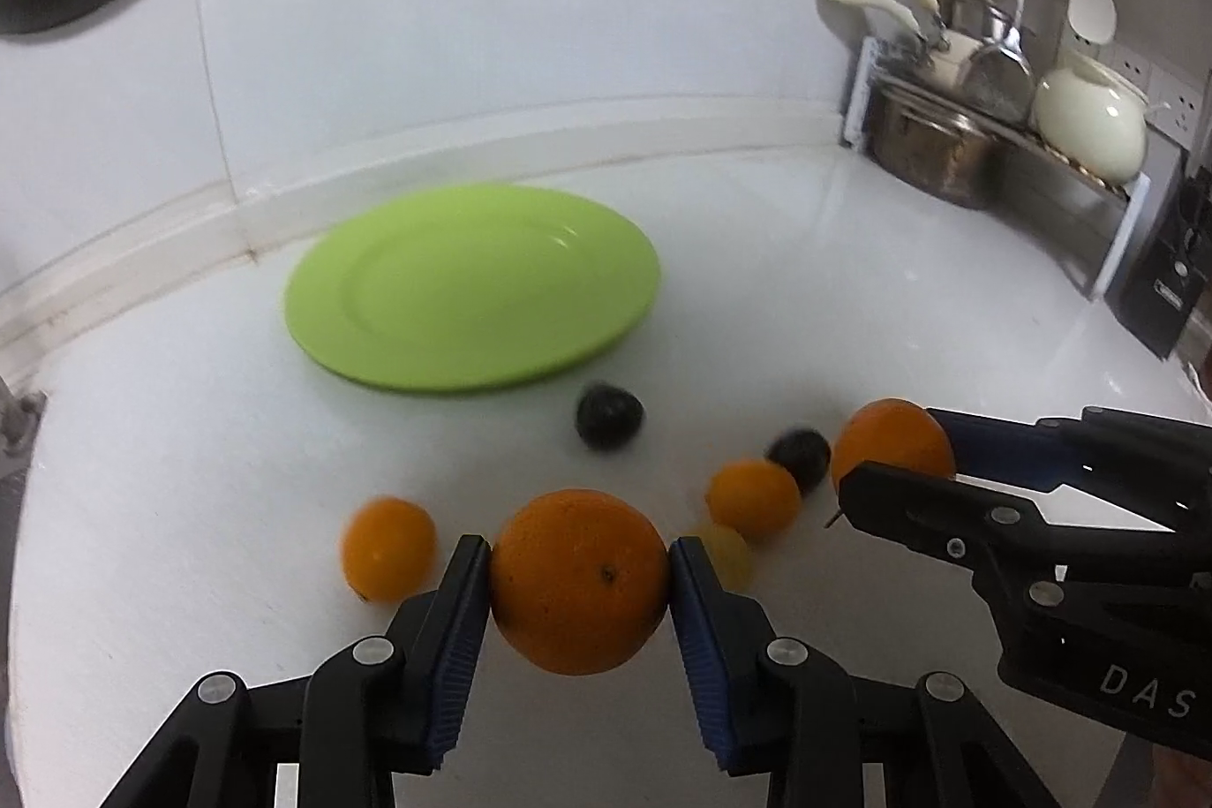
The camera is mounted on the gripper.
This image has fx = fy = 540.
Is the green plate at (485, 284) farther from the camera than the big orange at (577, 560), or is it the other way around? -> The green plate
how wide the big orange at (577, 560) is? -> 3.6 cm
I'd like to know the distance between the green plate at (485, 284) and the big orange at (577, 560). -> 23.6 cm
